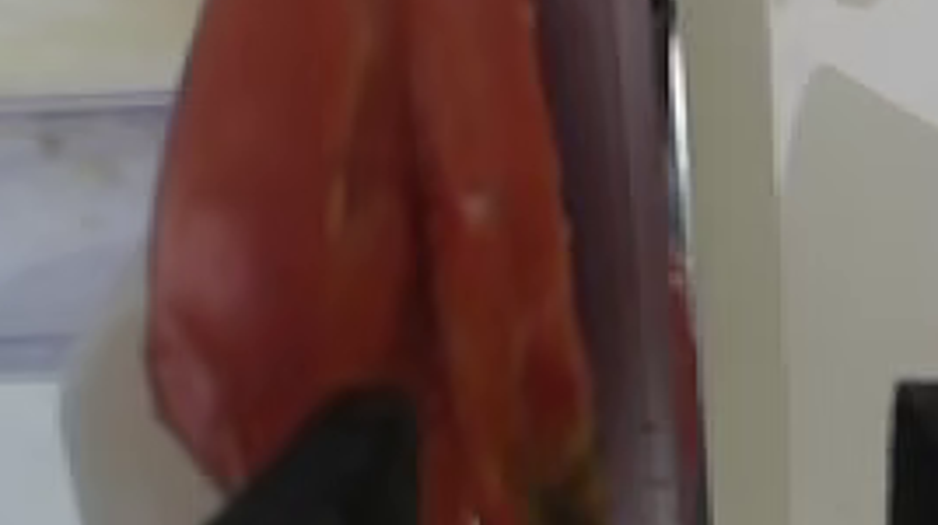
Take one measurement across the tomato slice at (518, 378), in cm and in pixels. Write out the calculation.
Real size ≈ 1.1 cm
Opposite edges: (451, 391), (585, 366)
Size in the image = √((585 − 451)² + (391 − 366)²) = 136 px
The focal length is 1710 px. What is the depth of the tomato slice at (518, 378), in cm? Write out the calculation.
Distance from the camera = focal length × real size / size in the image = 1710 × 1.1 / 136 = 13.8 cm
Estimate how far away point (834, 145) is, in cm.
18.8
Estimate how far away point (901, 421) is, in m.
0.112
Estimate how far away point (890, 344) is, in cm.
19.7
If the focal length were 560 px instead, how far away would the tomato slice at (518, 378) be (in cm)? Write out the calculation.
Distance from the camera = focal length × real size / size in the image = 560 × 1.1 / 136 = 4.5 cm
